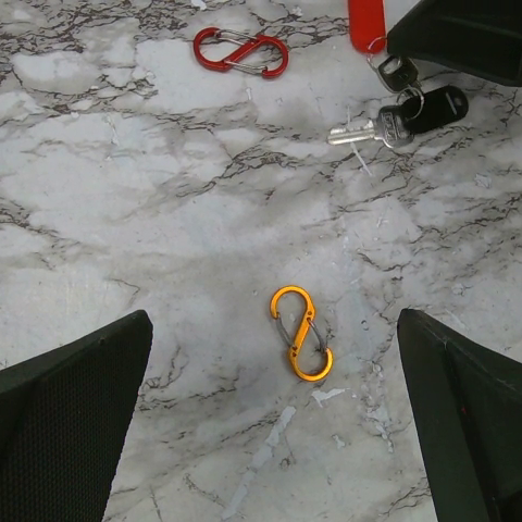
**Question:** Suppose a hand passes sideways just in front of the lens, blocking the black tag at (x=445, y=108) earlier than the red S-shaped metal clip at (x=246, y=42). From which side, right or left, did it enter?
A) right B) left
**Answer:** A

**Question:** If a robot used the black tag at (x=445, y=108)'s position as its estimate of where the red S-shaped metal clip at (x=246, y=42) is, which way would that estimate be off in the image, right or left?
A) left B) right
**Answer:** B

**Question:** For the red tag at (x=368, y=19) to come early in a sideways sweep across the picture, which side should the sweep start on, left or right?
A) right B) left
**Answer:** A

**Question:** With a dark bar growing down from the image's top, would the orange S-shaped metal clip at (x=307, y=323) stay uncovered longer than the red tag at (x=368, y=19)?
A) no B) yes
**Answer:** B

